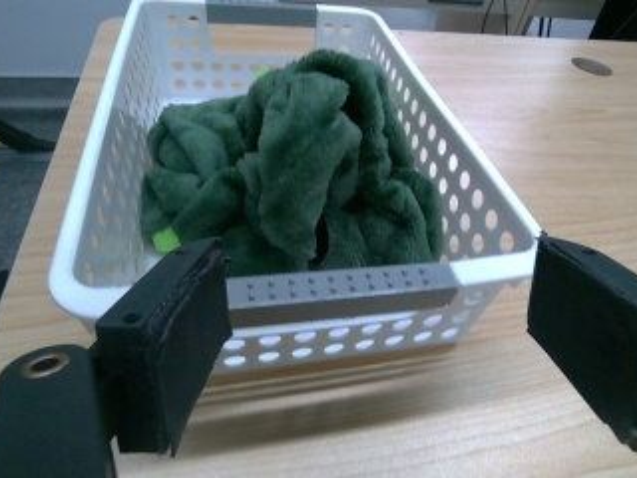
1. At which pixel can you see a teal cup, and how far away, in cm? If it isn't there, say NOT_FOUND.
NOT_FOUND
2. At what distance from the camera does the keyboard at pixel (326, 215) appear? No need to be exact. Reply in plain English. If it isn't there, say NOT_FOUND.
NOT_FOUND
3. please estimate depth for the white perforated basket at pixel (484, 214)
No need to be exact. Reply in plain English. If it isn't there, say NOT_FOUND.
The depth is 20cm.
4. Where in the image do you see a crumpled dark green plush cloth, and how far from the camera (in cm)? If it isn't there, say NOT_FOUND.
(297, 170), 17cm
